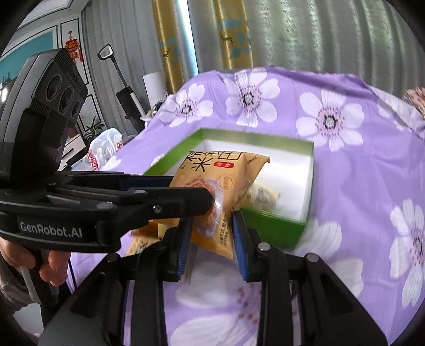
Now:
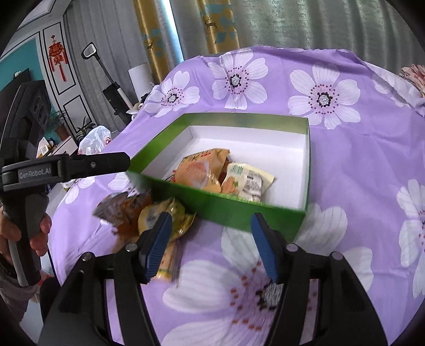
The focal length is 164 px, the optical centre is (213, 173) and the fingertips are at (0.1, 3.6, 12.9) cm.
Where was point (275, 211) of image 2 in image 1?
[278, 221]
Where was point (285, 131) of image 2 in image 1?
[292, 152]
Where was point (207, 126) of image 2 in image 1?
[221, 141]
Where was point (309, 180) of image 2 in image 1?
[311, 197]
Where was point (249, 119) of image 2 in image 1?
[259, 138]
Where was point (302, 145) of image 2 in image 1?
[306, 166]
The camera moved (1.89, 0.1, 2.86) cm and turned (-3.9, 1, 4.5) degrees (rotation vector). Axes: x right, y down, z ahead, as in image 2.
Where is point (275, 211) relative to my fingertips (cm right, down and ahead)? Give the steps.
In image 1: (278, 221)
Lens distortion: small
With the camera's turn undone = (278, 221) rotated by (3.9, -1, -4.5) degrees = (277, 204)
Disparity in y = 204 - 211 = -7 px, too small to triangulate
Estimated depth ≈ 13.7 cm
Right of the camera ≈ 5.6 cm
Down from the camera ≈ 3.3 cm
Offset = (right, down, depth) - fingertips = (5.6, 3.3, 13.7) - (0.1, 3.6, 12.9) = (5.5, -0.3, 0.8) cm
Would closing now pinch that exact spot? no
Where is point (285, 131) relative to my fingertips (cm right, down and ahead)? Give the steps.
In image 1: (292, 152)
Lens distortion: small
With the camera's turn undone = (292, 152) rotated by (3.9, -1, -4.5) degrees = (287, 135)
Disparity in y = 135 - 131 = 4 px, too small to triangulate
Estimated depth ≈ 27.8 cm
Right of the camera ≈ 13.6 cm
Down from the camera ≈ -7.9 cm
Offset = (right, down, depth) - fingertips = (13.6, -7.9, 27.8) - (0.1, 3.6, 12.9) = (13.5, -11.5, 14.9) cm
Would closing now pinch that exact spot? no
